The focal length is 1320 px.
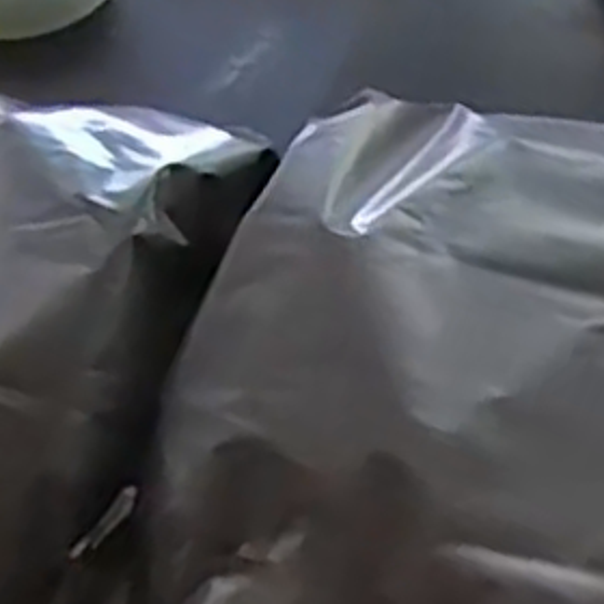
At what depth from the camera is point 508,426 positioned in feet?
1.730

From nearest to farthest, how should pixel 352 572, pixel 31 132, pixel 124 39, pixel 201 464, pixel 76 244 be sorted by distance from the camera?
pixel 352 572
pixel 201 464
pixel 76 244
pixel 31 132
pixel 124 39

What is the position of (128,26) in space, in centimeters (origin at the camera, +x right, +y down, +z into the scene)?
(-11.9, -18.8, 90.2)

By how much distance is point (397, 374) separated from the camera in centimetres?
54.1

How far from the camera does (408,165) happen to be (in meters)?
0.631

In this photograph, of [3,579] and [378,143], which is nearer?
[3,579]

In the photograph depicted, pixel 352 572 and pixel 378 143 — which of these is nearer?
pixel 352 572

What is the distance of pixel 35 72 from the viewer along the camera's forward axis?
878 mm

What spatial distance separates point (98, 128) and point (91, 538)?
222 millimetres

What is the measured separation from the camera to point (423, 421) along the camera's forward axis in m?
0.528

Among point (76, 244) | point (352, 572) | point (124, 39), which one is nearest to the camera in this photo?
point (352, 572)

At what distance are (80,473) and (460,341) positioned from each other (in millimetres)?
173

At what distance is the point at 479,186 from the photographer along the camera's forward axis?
620mm

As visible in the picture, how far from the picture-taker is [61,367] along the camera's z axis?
1.945 ft

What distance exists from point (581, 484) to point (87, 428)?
21.6cm

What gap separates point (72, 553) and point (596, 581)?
218 mm

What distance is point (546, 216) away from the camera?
600 mm

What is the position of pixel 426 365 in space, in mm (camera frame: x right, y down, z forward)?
(51, 26, 543)

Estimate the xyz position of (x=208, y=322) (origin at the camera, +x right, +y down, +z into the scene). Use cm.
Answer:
(-4.1, 0.9, 59.1)

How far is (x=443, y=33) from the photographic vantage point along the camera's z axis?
87.2cm

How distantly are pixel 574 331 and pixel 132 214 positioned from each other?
215 millimetres

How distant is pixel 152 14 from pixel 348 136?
1.041 feet
